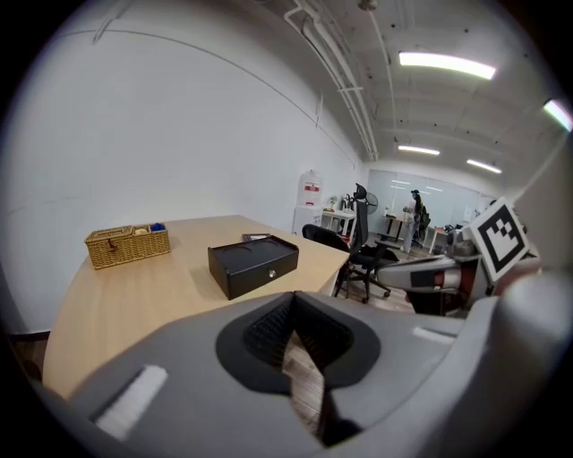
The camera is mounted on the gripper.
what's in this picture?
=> A wrist or gripper camera view of a light wood table with a wicker basket and a black box on it, with office chairs and desks farther back in a white-walled room.
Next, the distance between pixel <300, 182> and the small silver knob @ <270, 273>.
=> 1.629 m
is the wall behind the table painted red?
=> No, it's white.
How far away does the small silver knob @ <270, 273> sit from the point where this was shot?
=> 0.349 m
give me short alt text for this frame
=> Gripper view of a table in a workspace
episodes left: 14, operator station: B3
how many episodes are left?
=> There are 14 episodes left.
